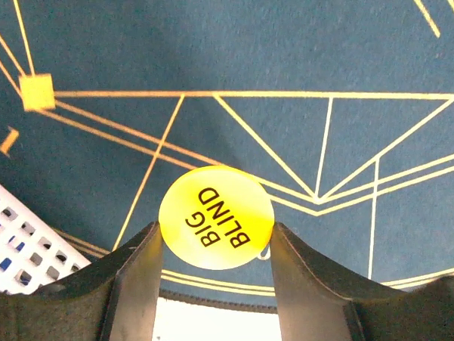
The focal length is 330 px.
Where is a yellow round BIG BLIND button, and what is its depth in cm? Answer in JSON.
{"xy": [217, 211], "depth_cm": 13.3}
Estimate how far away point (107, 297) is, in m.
0.070
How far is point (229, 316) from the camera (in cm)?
23.2
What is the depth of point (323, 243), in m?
0.200
